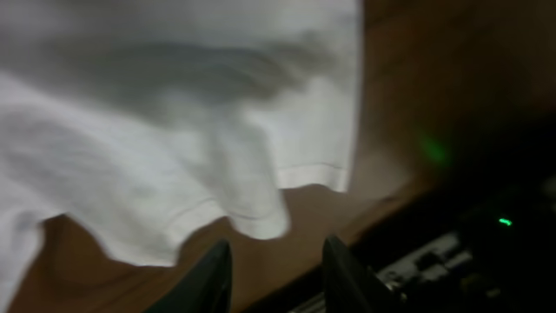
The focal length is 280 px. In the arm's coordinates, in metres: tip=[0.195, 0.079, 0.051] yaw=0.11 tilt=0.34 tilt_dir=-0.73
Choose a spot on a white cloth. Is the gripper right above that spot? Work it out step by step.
White cloth: pixel (178, 100)
Spot straight below the gripper: (253, 174)
Gap right in the picture ≈ -0.027 m
Gap up in the picture ≈ 0.033 m
Picture right, in the arm's axes = (cos(yaw), sin(yaw)) = (cos(0.11), sin(0.11)) = (0.994, 0.110)
Picture up, in the arm's axes = (-sin(yaw), cos(yaw)) = (-0.110, 0.994)
Move = gap right × picture right + gap up × picture up = -0.027 × (0.994, 0.110) + 0.033 × (-0.110, 0.994) = (-0.030, 0.030) m
New position = tip + move = (0.195, 0.079) + (-0.030, 0.030) = (0.165, 0.109) m
Length of the move = √((-0.030)² + 0.030²) = 0.042 m
Lined up (within 0.02 m)? 0.042 ≥ 0.02, so no
